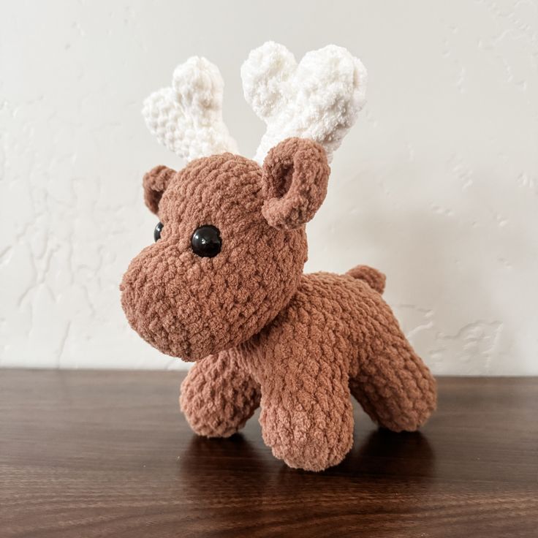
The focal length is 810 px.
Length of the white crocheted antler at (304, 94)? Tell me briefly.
Around 0.053 m, longest side.

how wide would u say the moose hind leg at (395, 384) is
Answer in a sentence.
That'd be about 0.037 m.

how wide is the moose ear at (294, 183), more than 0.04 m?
No.

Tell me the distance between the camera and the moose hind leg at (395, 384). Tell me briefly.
0.384 m from the camera.

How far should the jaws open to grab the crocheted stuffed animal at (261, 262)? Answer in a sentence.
I'd say 0.112 m.

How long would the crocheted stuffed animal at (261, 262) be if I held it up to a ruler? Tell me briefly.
About 0.185 m, I think.

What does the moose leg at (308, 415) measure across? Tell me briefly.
0.040 m wide.

